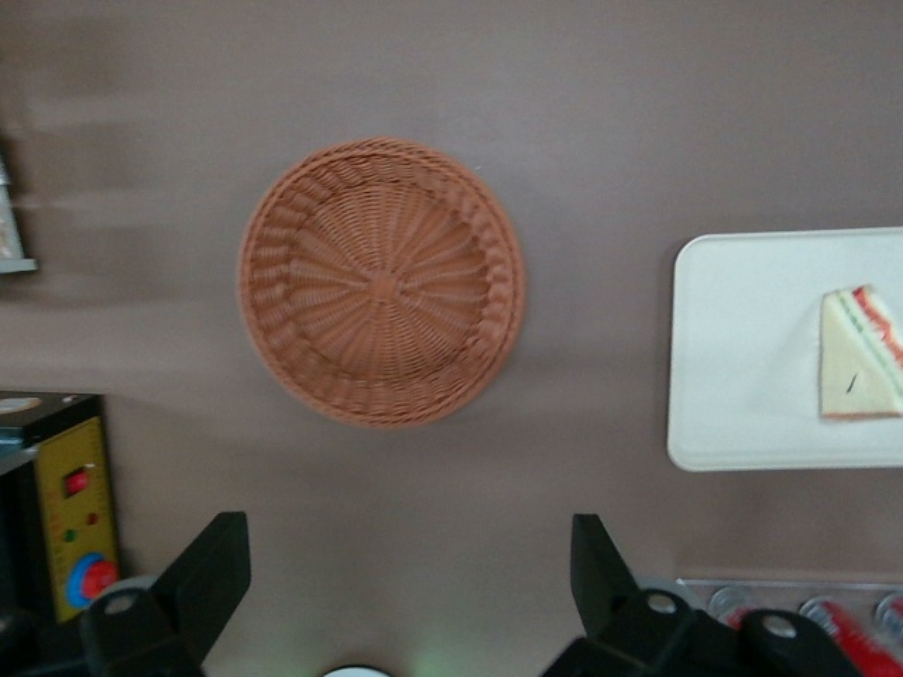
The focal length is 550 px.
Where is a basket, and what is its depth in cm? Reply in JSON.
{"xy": [381, 281], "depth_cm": 59.5}
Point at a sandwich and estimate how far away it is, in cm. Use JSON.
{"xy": [861, 361], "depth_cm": 59.8}
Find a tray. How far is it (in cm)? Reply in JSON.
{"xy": [732, 353], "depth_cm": 60.3}
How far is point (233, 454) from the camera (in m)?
0.658
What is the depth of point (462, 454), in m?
0.644
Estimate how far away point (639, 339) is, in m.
0.607
